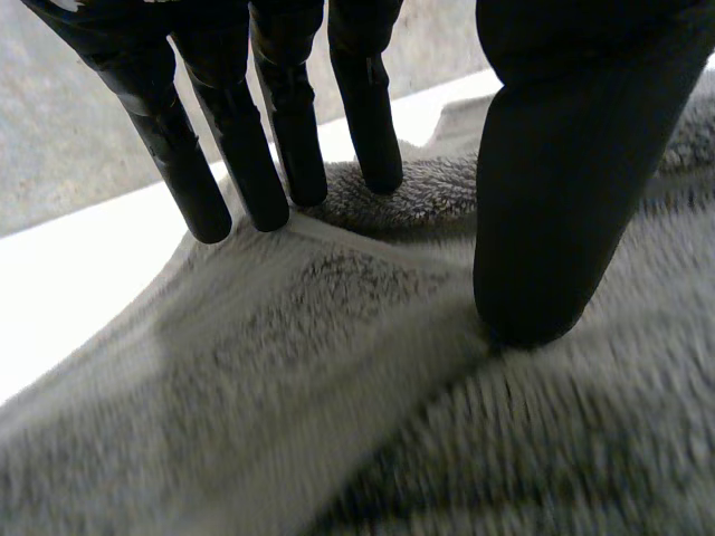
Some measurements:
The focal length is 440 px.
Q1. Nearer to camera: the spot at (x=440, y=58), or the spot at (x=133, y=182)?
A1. The spot at (x=133, y=182)

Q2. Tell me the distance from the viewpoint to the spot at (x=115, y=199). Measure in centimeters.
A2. 53.4 centimeters

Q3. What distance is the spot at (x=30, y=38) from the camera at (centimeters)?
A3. 47.7 centimeters

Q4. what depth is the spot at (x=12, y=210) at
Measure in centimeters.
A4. 51.5 centimeters

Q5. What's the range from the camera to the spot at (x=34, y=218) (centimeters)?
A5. 52.7 centimeters

